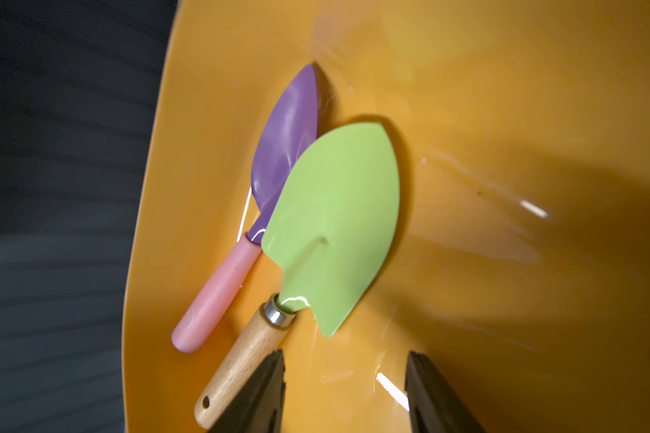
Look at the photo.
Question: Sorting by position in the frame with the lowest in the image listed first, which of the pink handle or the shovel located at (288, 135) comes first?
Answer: the pink handle

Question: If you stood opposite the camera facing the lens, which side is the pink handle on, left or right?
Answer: right

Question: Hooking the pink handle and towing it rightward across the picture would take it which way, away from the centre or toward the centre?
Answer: toward the centre

